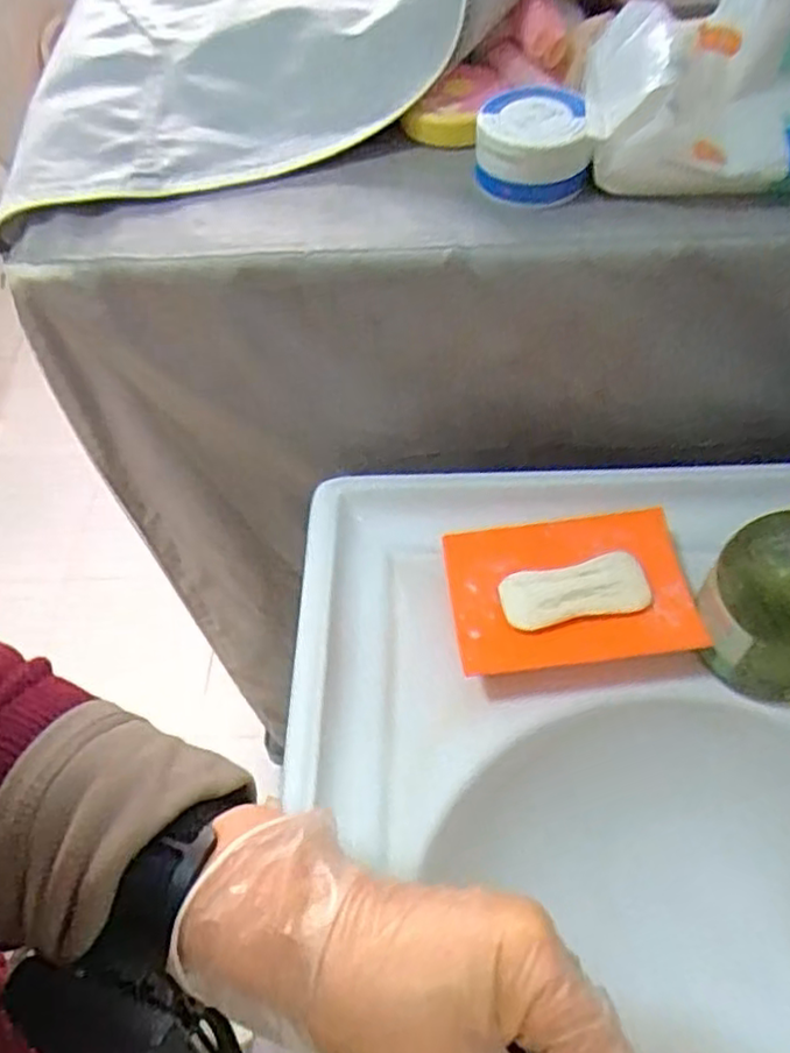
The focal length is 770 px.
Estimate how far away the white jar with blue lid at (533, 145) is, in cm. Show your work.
Edges: (535, 84), (535, 207)
Physical size ≈ 7.3 cm
Apparent size = 207 − 84 = 123 px
Depth = focal length × physical size / apparent size = 770 × 7.3 / 123 = 45.7 cm
